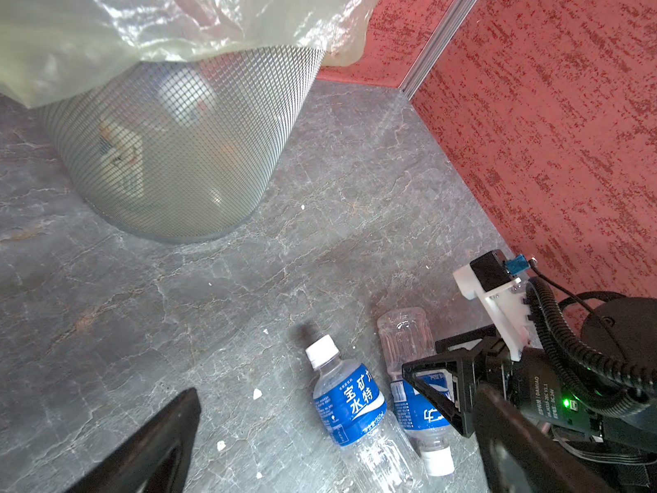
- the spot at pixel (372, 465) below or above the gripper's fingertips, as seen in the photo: below
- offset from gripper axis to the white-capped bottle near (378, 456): right by 0.040m / down by 0.185m
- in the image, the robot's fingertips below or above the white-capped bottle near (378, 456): above
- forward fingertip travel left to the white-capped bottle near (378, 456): 0.082m
